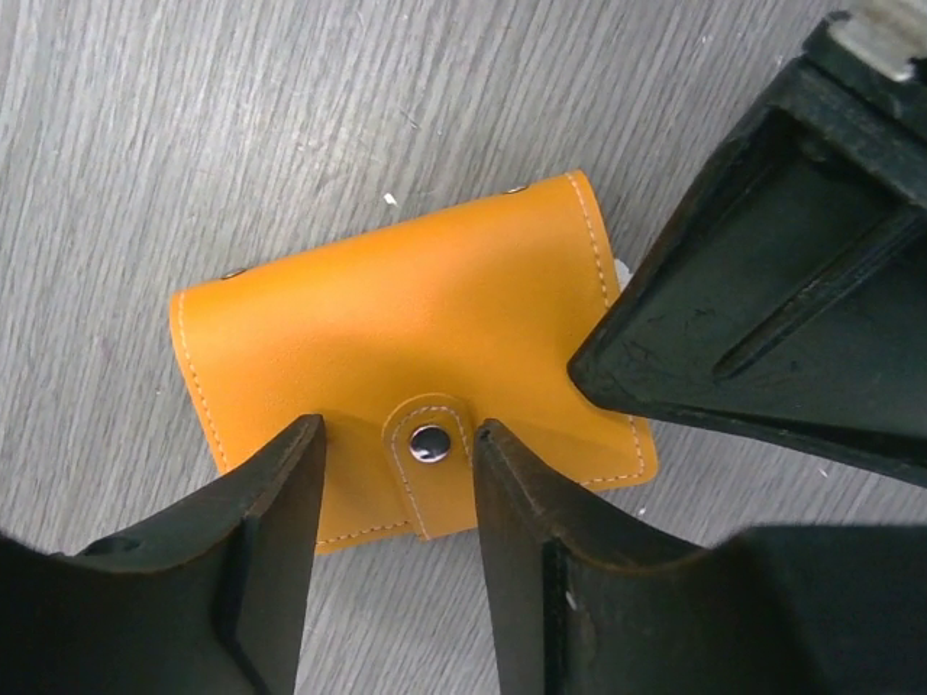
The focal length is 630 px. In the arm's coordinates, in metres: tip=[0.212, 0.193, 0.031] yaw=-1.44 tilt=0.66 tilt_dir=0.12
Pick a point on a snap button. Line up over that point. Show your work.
Snap button: pixel (429, 443)
Spot straight below the gripper: (395, 431)
Gap right in the picture ≈ 0.009 m
Gap up in the picture ≈ -0.002 m
Picture right, in the arm's axes = (cos(yaw), sin(yaw)) = (cos(-1.44), sin(-1.44)) = (0.130, -0.991)
Picture up, in the arm's axes = (-sin(yaw), cos(yaw)) = (0.991, 0.130)
Move = gap right × picture right + gap up × picture up = 0.009 × (0.130, -0.991) + (-0.002) × (0.991, 0.130) = (-0.001, -0.009) m
New position = tip + move = (0.212, 0.193) + (-0.001, -0.009) = (0.211, 0.184) m
Length of the move = √((-0.001)² + (-0.009)²) = 0.009 m
Lined up to begin with (within 0.02 m)? 0.009 < 0.02, so yes
